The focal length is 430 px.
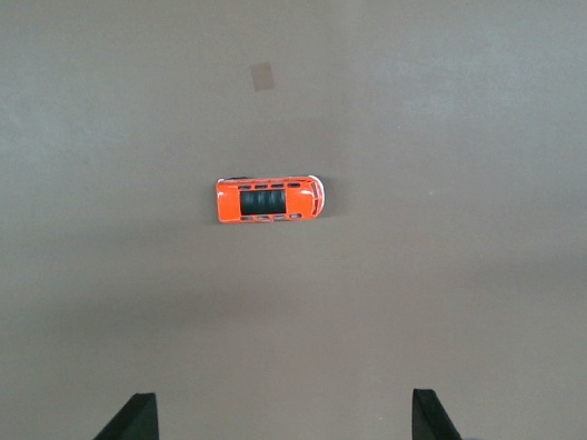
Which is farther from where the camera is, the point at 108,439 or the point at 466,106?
the point at 466,106

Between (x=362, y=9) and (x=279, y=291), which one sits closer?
(x=362, y=9)

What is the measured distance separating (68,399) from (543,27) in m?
0.759

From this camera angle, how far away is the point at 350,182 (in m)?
0.526

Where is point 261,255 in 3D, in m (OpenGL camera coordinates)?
(-0.040, -0.044, -0.544)

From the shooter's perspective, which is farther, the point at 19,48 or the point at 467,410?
the point at 467,410

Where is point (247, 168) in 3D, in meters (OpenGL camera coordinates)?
(-0.055, 0.062, -0.528)

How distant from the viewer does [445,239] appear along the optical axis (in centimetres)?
53.3

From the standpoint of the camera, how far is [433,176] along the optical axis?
52.1 centimetres

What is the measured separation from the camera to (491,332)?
1.807 feet

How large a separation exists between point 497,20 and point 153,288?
524mm

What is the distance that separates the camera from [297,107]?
0.514m

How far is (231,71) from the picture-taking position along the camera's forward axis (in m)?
0.510

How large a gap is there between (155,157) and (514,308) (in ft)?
1.619

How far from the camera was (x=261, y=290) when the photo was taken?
552 millimetres

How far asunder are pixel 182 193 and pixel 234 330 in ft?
0.614

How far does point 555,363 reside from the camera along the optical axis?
0.555 meters

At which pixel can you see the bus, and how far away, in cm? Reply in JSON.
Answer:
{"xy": [269, 199], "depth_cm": 48.2}
